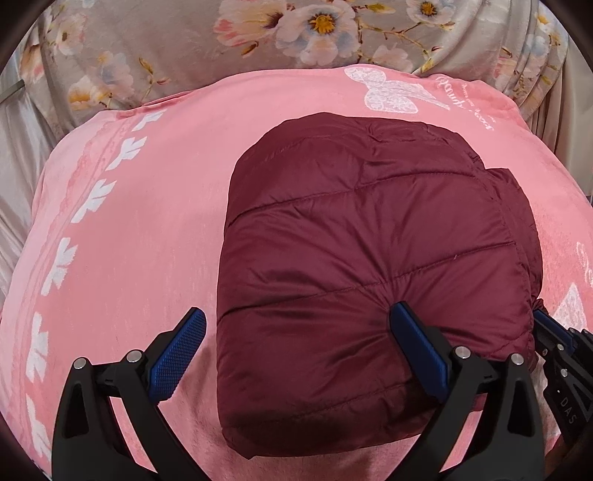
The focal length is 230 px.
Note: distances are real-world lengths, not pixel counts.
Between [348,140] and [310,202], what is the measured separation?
63 millimetres

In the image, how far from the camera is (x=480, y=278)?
0.095m

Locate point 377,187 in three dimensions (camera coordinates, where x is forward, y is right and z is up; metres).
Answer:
(0.131, 0.049, 0.032)

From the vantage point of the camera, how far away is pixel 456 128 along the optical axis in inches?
12.00

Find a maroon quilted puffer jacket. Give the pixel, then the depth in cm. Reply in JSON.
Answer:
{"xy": [370, 266], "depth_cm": 11.6}

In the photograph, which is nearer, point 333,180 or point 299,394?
point 299,394

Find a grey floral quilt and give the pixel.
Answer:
(185, 48)

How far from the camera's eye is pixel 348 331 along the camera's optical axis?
10.1 cm

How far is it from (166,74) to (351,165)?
631mm

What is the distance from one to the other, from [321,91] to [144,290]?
1.490ft

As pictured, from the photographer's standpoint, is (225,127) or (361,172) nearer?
(361,172)

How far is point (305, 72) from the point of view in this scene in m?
0.477

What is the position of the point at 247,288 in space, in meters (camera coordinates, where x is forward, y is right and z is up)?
(0.119, -0.026, -0.026)

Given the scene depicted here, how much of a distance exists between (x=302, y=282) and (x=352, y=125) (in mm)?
136

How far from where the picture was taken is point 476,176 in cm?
12.8

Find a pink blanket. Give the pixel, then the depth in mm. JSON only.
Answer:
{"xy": [129, 240], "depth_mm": 225}

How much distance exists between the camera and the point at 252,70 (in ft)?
1.586

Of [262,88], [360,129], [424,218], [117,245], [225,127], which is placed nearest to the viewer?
[424,218]

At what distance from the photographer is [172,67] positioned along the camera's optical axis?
1.344 feet

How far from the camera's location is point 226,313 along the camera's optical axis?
116mm
